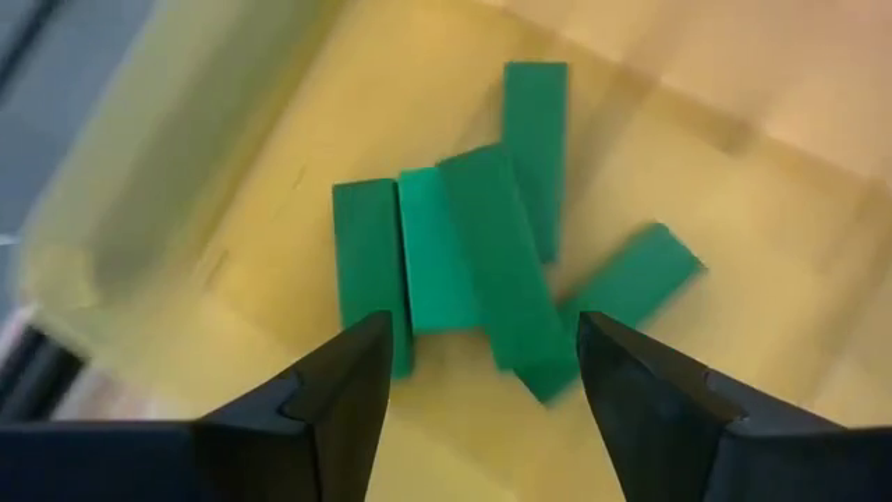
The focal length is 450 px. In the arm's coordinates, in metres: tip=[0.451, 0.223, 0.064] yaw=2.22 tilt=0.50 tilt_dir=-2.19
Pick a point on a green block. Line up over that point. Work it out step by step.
Green block: at (367, 204)
Where the gripper would land: (499, 329)
Error right in the picture ≈ -0.048 m
Error up in the picture ≈ 0.045 m
Picture right, in the arm's axes = (cos(yaw), sin(yaw)) = (cos(2.22), sin(2.22)) = (-0.605, 0.797)
Picture up, in the arm's axes = (-sin(yaw), cos(yaw)) = (-0.797, -0.605)
Move = error right * picture right + error up * picture up = -0.048 * (-0.605, 0.797) + 0.045 * (-0.797, -0.605) = (-0.007, -0.065) m
New position = tip + move = (0.451, 0.223) + (-0.007, -0.065) = (0.444, 0.158) m
Distance to move = sqrt((-0.007)^2 + (-0.065)^2) = 0.065 m
Lined up to begin with (within 0.02 m)? 0.065 >= 0.02, so no
